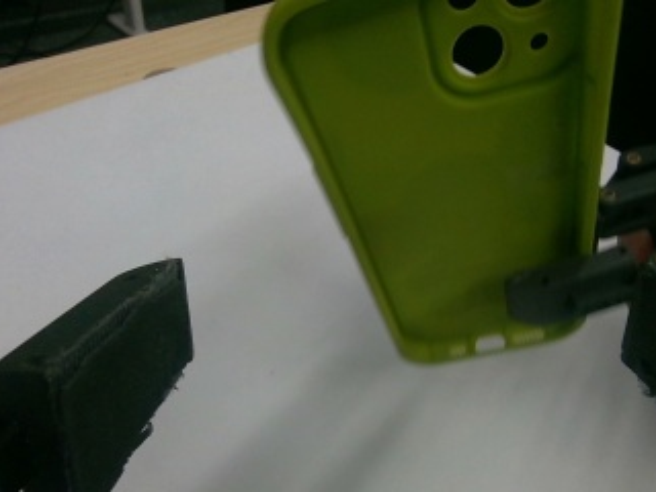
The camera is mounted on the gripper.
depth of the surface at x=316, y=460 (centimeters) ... 19.8
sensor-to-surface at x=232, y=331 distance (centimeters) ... 23.2
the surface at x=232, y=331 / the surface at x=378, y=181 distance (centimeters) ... 13.4
